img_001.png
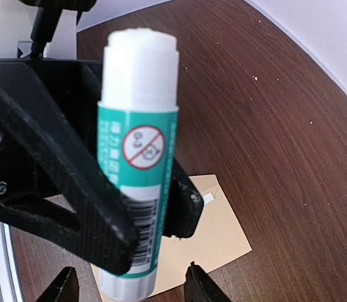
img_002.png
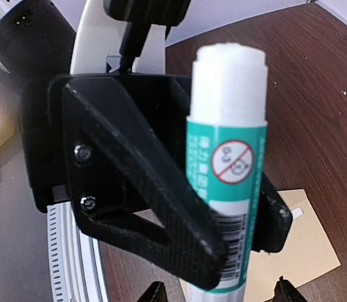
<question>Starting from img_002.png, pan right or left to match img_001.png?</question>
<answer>right</answer>
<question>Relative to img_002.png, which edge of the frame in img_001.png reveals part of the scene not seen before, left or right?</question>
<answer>right</answer>
